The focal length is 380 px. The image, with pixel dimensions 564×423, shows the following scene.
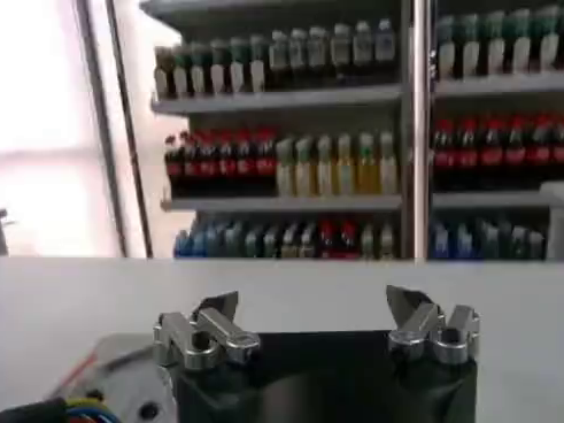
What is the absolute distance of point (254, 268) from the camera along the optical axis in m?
0.472

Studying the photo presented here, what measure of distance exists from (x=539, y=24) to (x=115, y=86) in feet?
6.409

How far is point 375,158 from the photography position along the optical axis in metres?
1.199

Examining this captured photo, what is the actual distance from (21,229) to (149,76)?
4.544 feet

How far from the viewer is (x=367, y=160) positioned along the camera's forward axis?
118.4 centimetres

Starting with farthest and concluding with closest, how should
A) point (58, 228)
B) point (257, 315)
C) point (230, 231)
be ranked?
1. point (58, 228)
2. point (230, 231)
3. point (257, 315)

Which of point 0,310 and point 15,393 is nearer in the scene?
point 15,393

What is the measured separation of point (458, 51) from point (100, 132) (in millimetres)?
1881

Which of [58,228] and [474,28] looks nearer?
[474,28]

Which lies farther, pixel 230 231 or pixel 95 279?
pixel 230 231

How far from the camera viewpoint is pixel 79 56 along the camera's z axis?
210.6 centimetres

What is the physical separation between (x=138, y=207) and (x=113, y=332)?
79.50 inches

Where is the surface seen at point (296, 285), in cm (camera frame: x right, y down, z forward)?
(1.7, 8.1, 41.6)

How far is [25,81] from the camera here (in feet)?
7.285

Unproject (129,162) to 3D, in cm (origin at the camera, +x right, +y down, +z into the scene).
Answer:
(-86.5, -27.6, 221.5)

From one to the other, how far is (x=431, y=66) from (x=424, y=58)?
0.122ft

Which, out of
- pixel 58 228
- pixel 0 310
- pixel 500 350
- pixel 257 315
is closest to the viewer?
pixel 500 350

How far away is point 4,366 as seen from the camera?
0.339 m

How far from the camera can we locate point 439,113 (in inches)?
46.20

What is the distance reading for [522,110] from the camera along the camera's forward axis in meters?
1.125

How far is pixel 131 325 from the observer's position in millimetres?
376

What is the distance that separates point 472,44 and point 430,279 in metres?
0.932

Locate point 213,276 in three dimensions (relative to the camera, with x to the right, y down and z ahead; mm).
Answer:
(-82, 78, 463)
